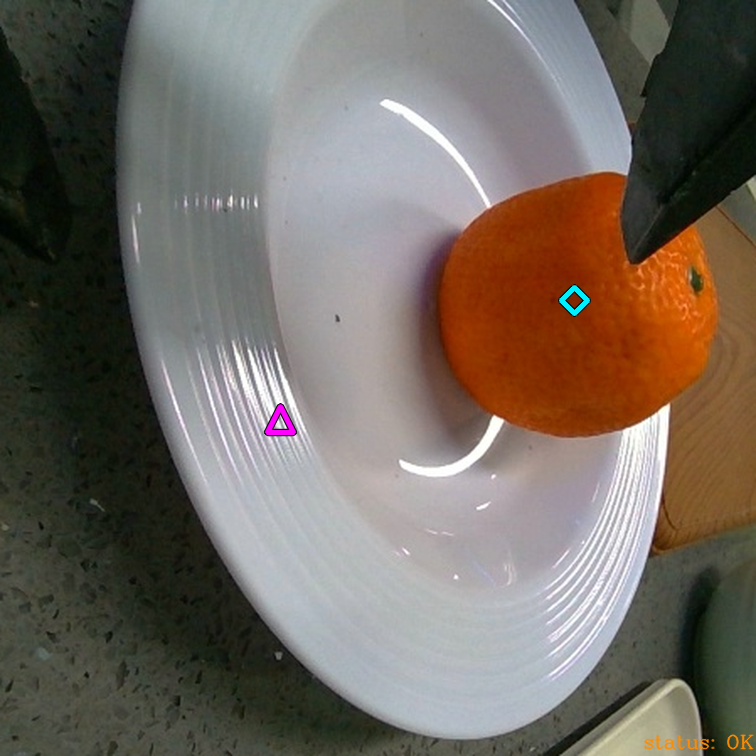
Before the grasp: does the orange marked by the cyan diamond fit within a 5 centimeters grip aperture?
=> no
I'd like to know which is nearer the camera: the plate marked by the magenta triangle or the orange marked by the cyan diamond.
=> the plate
